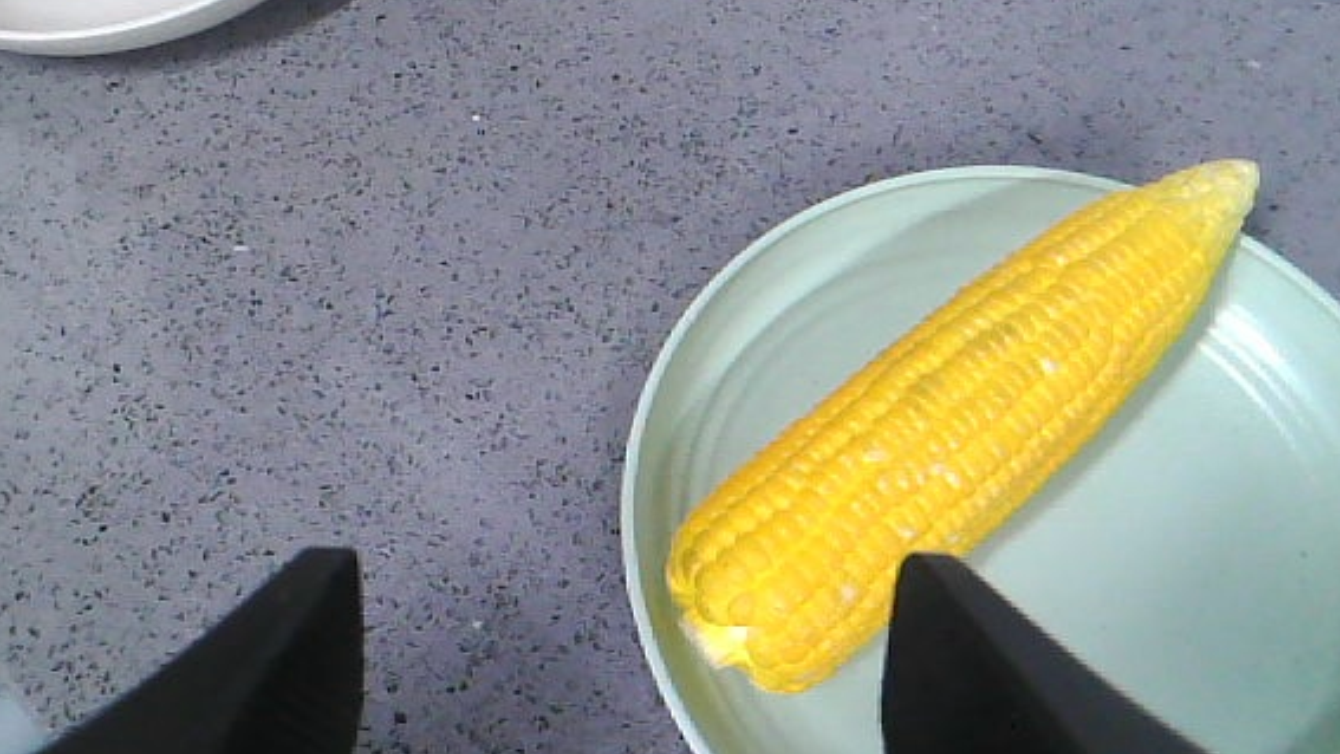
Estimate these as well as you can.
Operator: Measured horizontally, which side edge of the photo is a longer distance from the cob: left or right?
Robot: left
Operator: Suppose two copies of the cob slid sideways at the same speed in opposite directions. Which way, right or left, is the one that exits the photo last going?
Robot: left
